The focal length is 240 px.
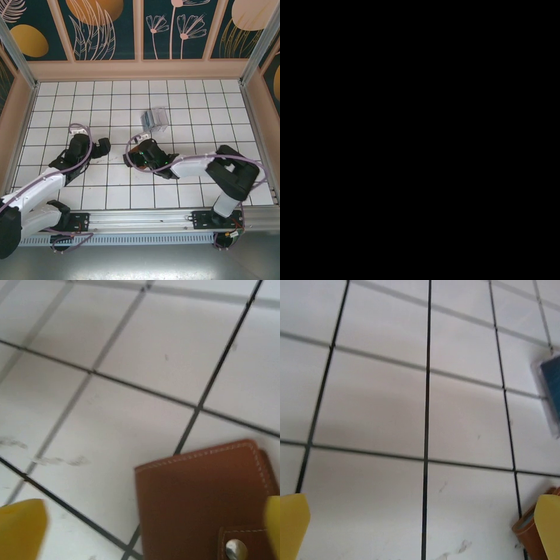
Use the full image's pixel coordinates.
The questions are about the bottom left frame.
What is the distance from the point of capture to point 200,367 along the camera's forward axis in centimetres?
17.5

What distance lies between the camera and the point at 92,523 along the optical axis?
0.15 meters

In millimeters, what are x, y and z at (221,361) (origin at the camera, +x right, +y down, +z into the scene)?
(60, -43, 171)

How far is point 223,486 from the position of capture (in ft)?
0.44

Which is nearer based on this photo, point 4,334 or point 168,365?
point 168,365

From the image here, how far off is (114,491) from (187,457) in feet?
0.18

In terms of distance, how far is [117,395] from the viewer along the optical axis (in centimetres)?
18.9

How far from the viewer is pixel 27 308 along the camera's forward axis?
283mm

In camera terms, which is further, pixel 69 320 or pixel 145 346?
pixel 69 320

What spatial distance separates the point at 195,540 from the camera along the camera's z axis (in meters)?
0.13

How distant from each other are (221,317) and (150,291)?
0.08 metres

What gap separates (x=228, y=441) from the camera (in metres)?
0.15

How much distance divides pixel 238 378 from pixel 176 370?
1.78 inches

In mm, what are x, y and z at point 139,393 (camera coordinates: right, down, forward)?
(0, -20, 184)

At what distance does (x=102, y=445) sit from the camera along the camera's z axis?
0.578 feet

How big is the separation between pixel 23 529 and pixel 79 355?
0.566 ft

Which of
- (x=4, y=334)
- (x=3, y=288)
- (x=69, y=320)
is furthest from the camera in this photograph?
(x=3, y=288)

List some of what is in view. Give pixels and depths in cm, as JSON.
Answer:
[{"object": "holder", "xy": [200, 495], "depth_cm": 13.5}]
